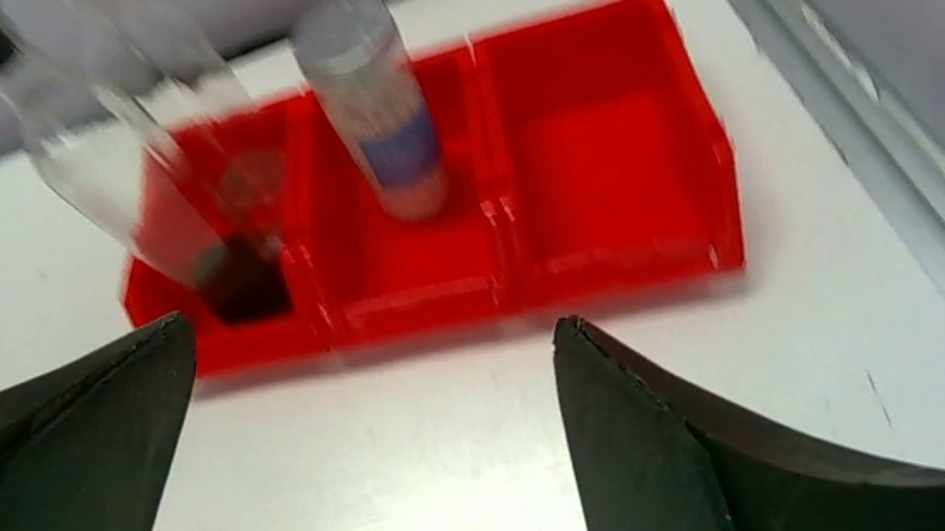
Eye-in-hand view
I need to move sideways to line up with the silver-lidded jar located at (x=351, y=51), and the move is 1 inch left.
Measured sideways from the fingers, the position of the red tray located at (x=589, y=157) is 5 inches right.
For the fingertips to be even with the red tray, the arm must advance 10 inches.
